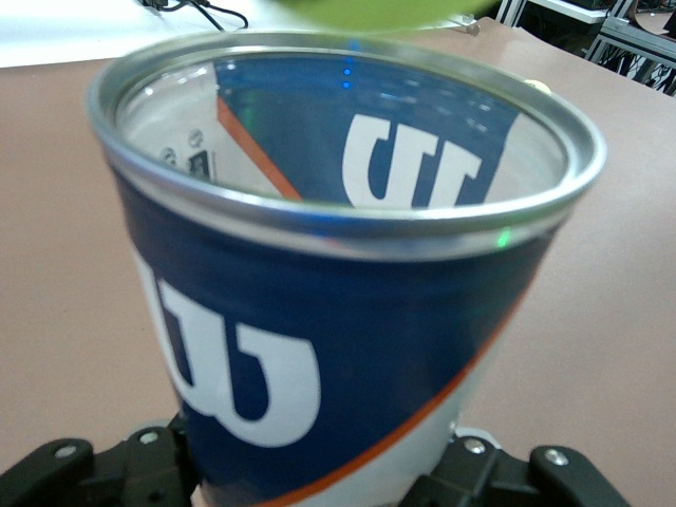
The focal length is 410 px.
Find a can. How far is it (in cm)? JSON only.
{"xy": [317, 317], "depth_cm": 6.6}
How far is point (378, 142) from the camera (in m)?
0.13
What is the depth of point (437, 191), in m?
0.13
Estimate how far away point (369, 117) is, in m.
0.13
